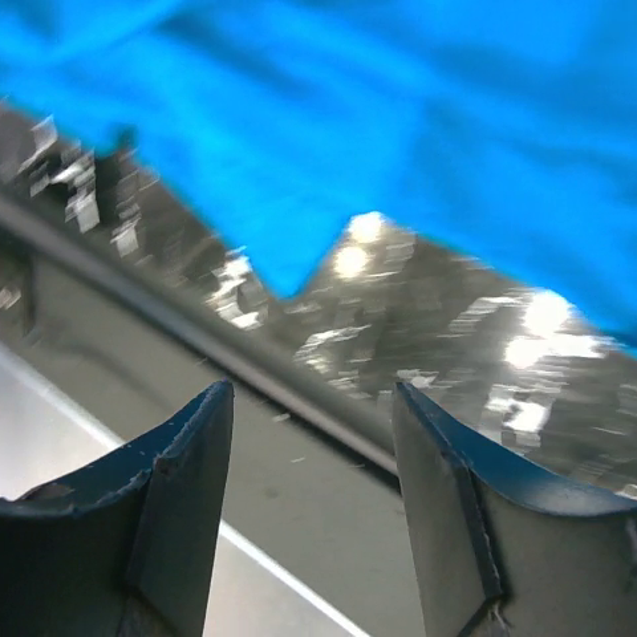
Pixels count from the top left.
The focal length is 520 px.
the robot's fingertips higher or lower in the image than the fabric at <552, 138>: lower
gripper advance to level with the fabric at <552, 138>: 8 cm
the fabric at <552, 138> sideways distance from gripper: 8 cm to the right
